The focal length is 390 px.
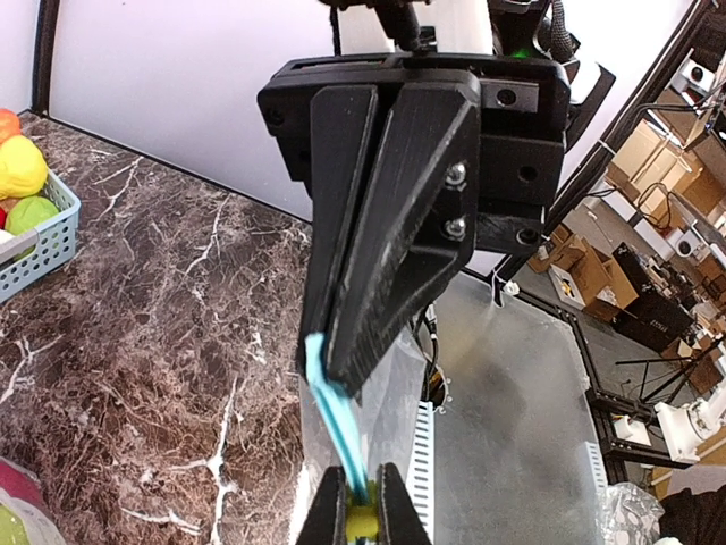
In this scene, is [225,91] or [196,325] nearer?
[196,325]

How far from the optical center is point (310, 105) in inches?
4.06

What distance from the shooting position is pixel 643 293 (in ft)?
8.750

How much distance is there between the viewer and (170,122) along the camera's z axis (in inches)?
23.54

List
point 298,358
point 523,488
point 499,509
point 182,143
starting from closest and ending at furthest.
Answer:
point 298,358, point 499,509, point 523,488, point 182,143

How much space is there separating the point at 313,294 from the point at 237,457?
31.7 centimetres

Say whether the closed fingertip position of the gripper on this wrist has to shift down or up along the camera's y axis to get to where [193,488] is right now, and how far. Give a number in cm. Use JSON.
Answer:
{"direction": "down", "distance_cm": 13.7}

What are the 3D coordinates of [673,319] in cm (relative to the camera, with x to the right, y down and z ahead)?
(299.2, 42.5, 276.8)

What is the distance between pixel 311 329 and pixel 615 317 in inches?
141.70

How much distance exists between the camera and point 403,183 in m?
0.086

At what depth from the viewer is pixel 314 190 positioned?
93mm

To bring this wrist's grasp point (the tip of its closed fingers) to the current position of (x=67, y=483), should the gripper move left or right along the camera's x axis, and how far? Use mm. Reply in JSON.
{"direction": "left", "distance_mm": 247}

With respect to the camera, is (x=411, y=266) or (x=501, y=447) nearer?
(x=411, y=266)

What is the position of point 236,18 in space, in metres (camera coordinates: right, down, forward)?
(-0.179, -0.390, 0.489)

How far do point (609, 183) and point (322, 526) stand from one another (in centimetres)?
71.9

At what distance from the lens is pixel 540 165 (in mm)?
110

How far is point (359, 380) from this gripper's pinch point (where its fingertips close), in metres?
0.030

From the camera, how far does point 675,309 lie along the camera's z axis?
2.702 m

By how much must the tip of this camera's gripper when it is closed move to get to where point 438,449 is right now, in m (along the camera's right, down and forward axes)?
(0.100, 0.157, 0.339)

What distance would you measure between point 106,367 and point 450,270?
35.8 cm

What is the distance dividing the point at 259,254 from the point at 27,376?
1.125ft

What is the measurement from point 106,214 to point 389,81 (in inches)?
19.76

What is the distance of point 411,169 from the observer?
8.6 centimetres

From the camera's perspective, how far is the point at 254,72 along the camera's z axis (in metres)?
0.539

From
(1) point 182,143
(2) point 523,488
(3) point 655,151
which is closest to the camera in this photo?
(2) point 523,488

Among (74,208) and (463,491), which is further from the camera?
(463,491)

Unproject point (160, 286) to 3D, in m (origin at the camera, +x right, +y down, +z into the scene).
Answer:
(-0.230, 0.015, 0.425)
